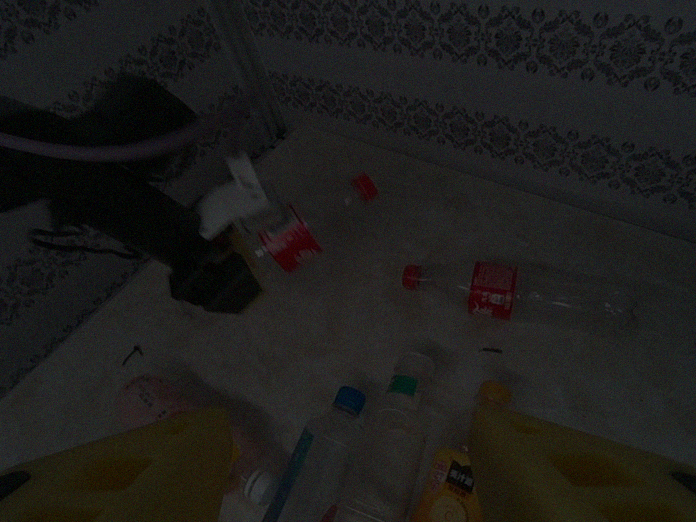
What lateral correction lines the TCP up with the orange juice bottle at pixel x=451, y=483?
Right by 3.4in

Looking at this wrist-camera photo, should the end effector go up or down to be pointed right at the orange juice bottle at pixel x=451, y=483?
Down

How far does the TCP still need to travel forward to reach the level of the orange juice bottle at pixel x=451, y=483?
6.6in

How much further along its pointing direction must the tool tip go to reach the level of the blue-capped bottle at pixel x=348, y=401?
10.2in

